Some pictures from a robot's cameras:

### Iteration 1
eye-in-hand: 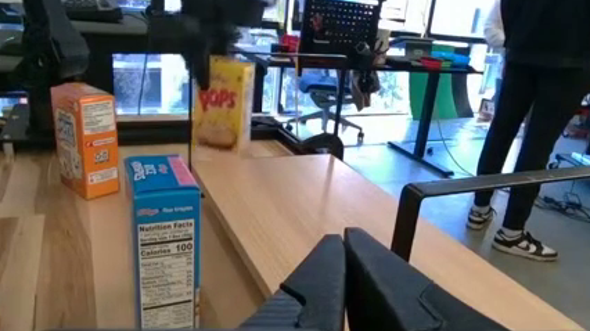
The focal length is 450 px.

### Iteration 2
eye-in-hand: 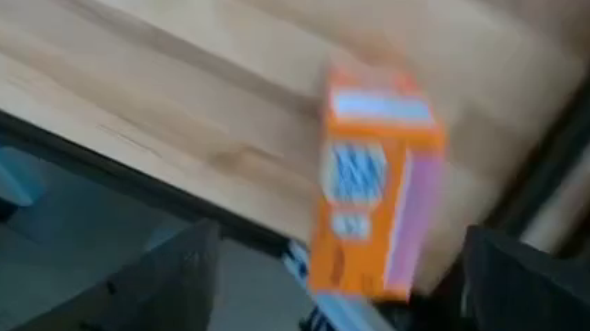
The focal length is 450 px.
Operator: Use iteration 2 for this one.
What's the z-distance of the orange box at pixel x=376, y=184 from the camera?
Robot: Its depth is about 162mm.
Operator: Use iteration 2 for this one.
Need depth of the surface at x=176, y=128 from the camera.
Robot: Close to 306mm.
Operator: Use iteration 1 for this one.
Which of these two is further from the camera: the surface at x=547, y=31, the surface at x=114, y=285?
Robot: Farther: the surface at x=547, y=31
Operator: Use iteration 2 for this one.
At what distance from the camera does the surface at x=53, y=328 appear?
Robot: Estimated at 60mm.
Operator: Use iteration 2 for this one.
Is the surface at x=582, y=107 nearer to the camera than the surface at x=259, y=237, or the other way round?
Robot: The surface at x=582, y=107 is in front.
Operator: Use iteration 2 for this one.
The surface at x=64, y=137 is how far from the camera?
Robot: About 323mm.
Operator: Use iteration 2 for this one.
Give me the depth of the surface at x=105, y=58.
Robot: The surface at x=105, y=58 sits about 293mm away.
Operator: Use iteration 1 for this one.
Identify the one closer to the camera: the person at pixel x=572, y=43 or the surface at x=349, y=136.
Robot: Pretty sure it's the person at pixel x=572, y=43.
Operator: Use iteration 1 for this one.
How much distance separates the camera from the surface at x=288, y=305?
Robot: 67mm from the camera.
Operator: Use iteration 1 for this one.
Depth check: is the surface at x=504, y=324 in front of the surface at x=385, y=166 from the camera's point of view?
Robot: Yes.
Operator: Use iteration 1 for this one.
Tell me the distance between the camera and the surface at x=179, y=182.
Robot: Its depth is about 301mm.
